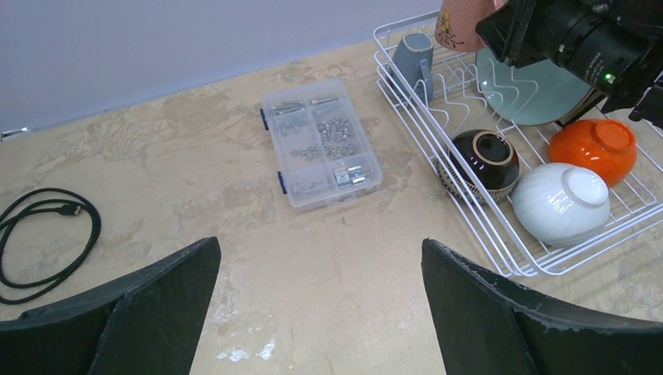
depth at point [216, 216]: 48.5 centimeters
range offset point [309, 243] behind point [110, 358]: 39.2 centimeters
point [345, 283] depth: 44.4 centimeters
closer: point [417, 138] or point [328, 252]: Point [328, 252]
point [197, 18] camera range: 51.5 centimeters
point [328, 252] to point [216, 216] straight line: 17.1 centimeters
